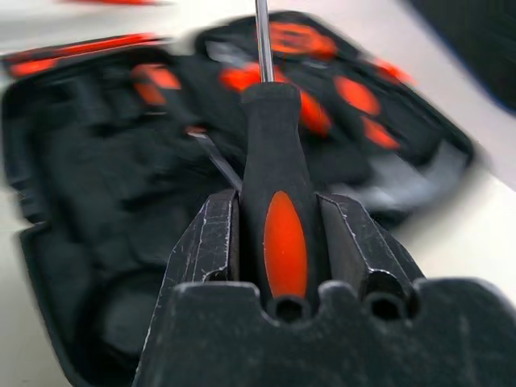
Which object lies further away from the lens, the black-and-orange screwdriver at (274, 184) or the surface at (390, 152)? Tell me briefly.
Farther: the surface at (390, 152)
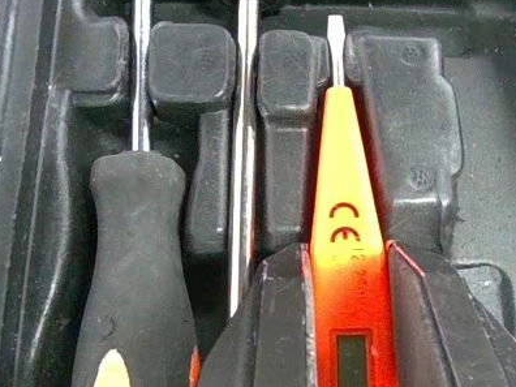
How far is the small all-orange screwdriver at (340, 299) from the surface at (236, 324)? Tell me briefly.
Approximately 2.4 centimetres.
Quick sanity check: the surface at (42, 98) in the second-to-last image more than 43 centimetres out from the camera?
no
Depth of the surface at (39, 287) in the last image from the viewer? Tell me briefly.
It's 9.7 centimetres away.
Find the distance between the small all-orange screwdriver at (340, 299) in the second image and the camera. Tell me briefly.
Maybe 9.2 centimetres.
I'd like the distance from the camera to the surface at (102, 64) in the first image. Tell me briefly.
26.2 centimetres or so.
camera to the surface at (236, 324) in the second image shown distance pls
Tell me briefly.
7.7 centimetres from the camera.
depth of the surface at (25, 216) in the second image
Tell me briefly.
Roughly 9.9 centimetres from the viewpoint.
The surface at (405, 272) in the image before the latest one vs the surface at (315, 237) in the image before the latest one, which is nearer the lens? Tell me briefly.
The surface at (405, 272) in the image before the latest one sits closer.
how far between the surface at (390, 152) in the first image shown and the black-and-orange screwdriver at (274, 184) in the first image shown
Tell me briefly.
Just about 15.9 centimetres.
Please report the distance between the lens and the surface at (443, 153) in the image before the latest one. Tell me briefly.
Close to 22.3 centimetres.
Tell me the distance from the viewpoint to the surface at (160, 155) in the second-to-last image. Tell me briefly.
Close to 21.2 centimetres.
